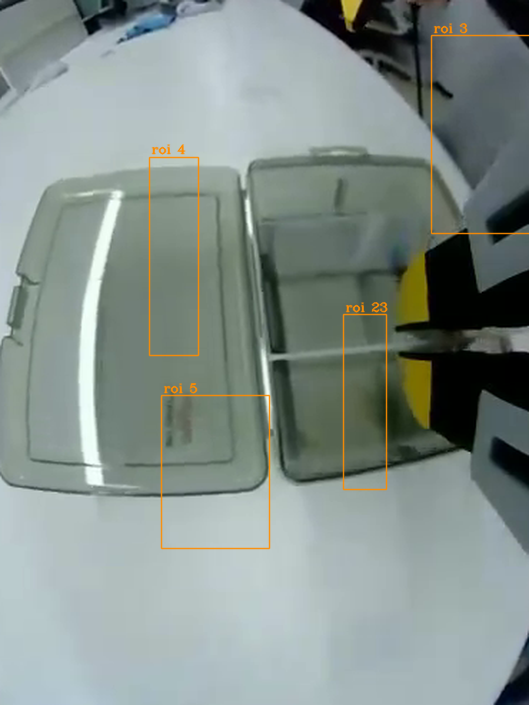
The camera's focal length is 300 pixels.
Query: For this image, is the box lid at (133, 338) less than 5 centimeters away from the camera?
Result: no
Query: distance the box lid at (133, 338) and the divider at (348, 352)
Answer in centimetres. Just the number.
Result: 11.0
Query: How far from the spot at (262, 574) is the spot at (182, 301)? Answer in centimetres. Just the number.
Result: 15.0
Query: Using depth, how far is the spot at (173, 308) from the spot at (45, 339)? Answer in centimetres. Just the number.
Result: 6.4
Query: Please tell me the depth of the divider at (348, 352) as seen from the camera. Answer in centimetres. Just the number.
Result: 16.3
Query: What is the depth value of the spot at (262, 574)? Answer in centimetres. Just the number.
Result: 13.5
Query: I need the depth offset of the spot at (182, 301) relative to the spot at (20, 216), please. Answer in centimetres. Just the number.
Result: -8.9
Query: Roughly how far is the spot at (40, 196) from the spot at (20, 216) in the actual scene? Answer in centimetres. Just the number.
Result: 3.1
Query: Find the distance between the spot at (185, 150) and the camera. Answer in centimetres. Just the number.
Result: 22.0
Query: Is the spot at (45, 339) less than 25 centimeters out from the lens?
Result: yes
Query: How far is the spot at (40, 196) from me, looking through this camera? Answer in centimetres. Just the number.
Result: 22.7
